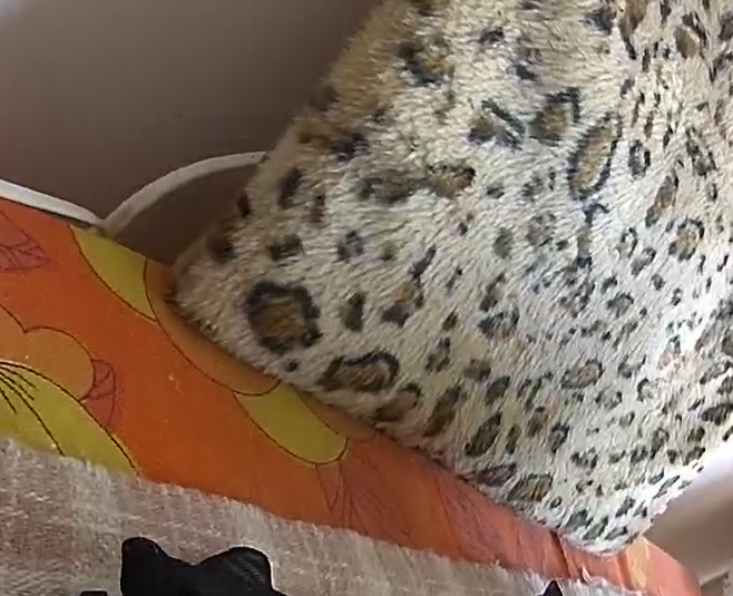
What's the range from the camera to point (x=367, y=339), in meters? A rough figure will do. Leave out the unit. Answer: 0.22
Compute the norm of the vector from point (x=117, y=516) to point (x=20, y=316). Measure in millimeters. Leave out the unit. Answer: 57
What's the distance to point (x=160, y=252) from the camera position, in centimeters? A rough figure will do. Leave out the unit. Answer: 21
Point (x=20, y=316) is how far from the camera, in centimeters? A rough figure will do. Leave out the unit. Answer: 15
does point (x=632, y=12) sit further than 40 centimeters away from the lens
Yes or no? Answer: no
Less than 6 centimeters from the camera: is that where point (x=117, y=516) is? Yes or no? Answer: no
